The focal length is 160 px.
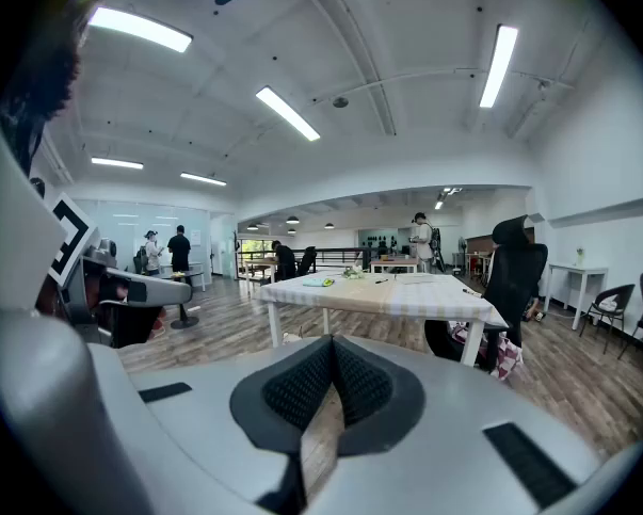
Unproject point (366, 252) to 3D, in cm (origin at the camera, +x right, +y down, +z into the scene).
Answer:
(89.9, -10.6, 314.5)

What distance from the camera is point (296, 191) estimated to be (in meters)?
3.621

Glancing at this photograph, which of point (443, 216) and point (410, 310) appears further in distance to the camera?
point (443, 216)

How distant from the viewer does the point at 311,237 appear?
5.256m

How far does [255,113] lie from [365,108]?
1.893 meters

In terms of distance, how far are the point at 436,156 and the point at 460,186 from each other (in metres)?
0.647

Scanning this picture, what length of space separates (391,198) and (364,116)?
242.8cm

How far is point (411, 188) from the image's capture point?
235.9cm

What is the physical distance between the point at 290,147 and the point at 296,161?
361 mm

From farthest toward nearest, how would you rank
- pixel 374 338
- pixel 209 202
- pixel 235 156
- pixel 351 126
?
pixel 209 202
pixel 235 156
pixel 351 126
pixel 374 338

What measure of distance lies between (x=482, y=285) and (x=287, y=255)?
4.534 m

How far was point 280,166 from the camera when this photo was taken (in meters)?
3.792

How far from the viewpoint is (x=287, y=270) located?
117.40 inches

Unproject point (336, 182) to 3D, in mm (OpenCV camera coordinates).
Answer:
(290, -1518, 3076)

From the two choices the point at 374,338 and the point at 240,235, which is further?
the point at 240,235

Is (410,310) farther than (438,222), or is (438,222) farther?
(438,222)

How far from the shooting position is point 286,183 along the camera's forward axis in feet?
12.354

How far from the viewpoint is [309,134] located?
2.014 metres

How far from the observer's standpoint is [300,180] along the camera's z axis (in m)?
3.542

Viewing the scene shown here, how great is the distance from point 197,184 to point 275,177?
2.278 metres

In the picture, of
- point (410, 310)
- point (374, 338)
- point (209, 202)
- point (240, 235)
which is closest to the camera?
point (410, 310)

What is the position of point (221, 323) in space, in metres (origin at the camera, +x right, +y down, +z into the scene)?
(-1.378, 0.898, 1.943)

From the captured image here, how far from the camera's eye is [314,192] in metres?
3.371
